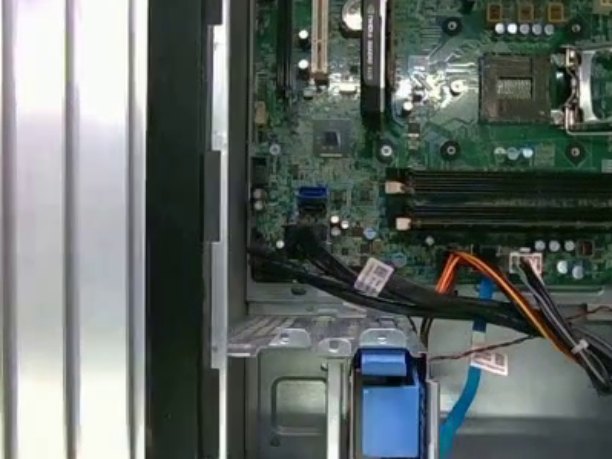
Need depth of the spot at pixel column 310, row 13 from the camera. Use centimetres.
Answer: 37.0 cm
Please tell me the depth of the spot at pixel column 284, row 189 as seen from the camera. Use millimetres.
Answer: 370 mm
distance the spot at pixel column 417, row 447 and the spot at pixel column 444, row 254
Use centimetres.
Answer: 15.5 cm
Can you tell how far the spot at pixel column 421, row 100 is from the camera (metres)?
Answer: 0.365 m
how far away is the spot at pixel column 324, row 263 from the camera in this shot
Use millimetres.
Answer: 309 mm
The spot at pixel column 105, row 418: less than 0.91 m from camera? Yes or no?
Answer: Yes
